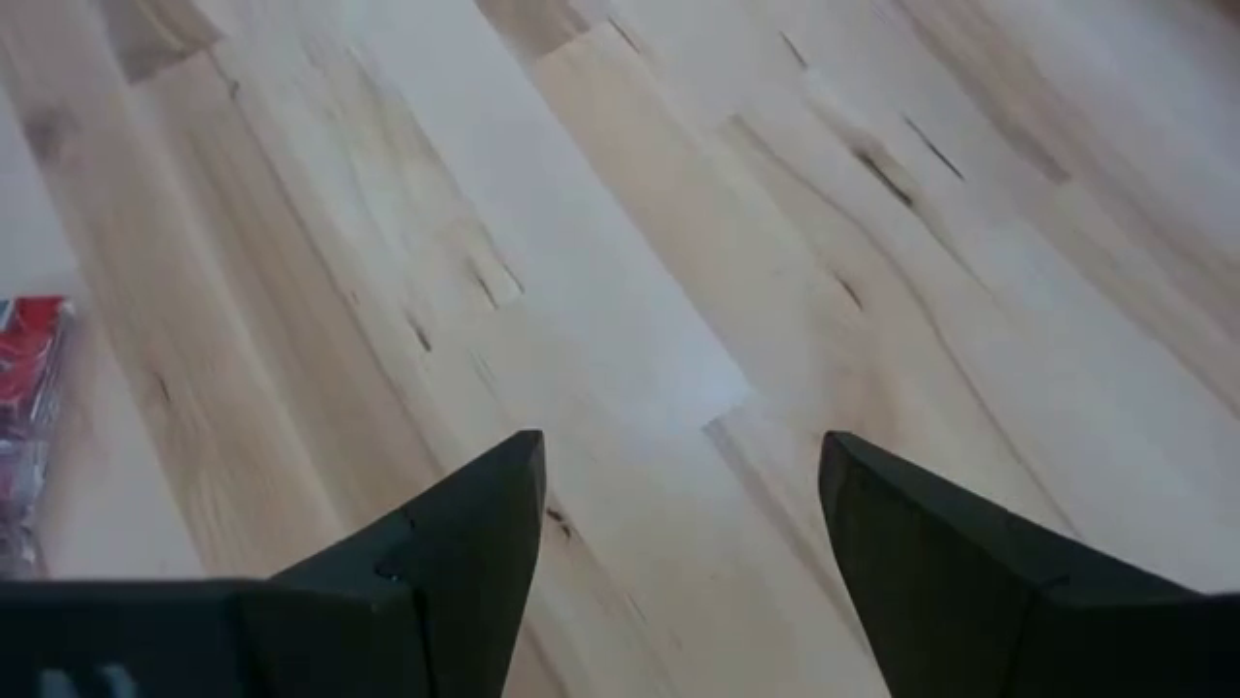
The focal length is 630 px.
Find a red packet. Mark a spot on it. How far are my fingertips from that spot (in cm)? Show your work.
Where the fingertips would meet: at (684, 459), depth ~ 10.9 cm
Red packet: at (31, 317), depth ~ 21.7 cm
Ahead = object depth - fingertip depth = 21.7 - 10.9 = 10.8 cm
Right of the fingertips ~ -21.9 cm
Down from the fingertips ~ -3.1 cm
Straight-line distance = sqrt(ahead**2 + right**2 + down**2) = sqrt(10.8**2 + (-21.9)**2 + (-3.1)**2) = 24.6 cm
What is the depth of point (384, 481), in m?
0.197
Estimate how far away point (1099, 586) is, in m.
0.057
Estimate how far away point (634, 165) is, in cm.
22.1
